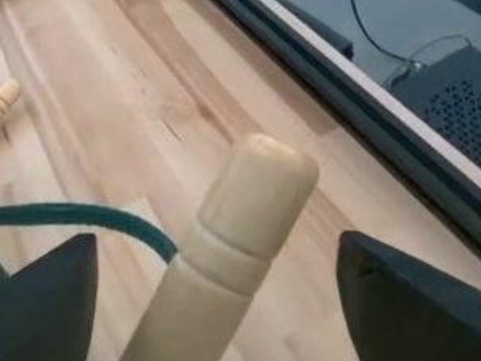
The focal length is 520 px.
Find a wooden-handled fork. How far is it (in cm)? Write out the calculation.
Pixel: (215, 259)
Edge pixels: (161, 282), (240, 325)
Apparent span = √((240 - 161)² + (325 - 282)²) = 90 px
Real span ≈ 1.7 cm
Distance from the camera = focal length × real span / apparent span = 520 × 1.7 / 90 = 9.8 cm
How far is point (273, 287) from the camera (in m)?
0.287
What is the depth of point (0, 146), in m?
0.399
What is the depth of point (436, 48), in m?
1.495
